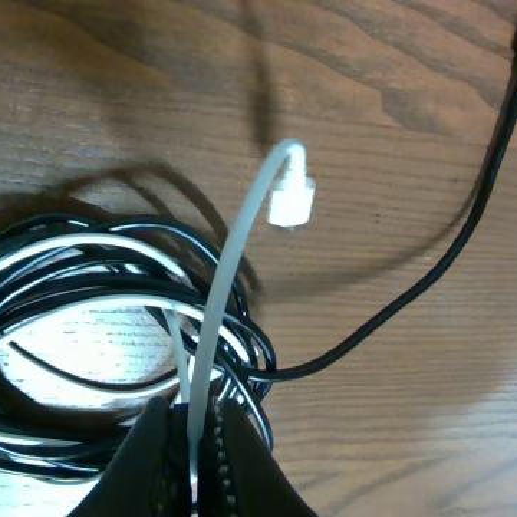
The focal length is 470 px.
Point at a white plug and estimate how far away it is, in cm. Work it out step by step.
Location: (293, 194)
Opposite edges: (286, 227), (302, 147)
Apparent span = √((302 − 286)² + (227 − 147)²) = 82 px
Real span ≈ 3.1 cm
Distance = focal length × real span ÷ apparent span = 470 × 3.1 ÷ 82 = 17.8 cm
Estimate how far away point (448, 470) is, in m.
0.289
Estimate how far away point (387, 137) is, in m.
0.177
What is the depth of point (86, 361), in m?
0.177
